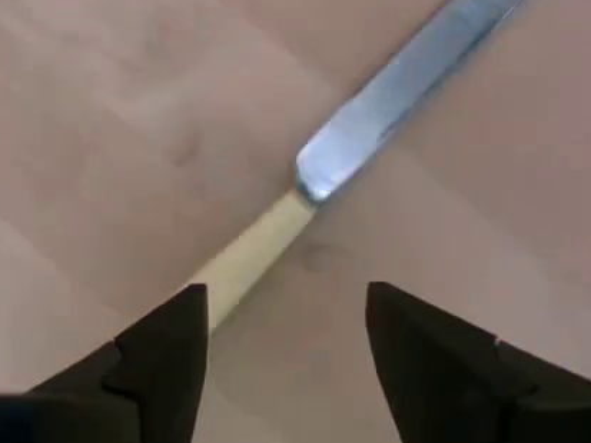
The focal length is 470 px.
knife pixel: (x=382, y=105)
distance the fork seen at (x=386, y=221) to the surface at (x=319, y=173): not visible
camera range to the surface at (x=122, y=412): 5.0 cm
range to the surface at (x=196, y=236): 14.1 cm
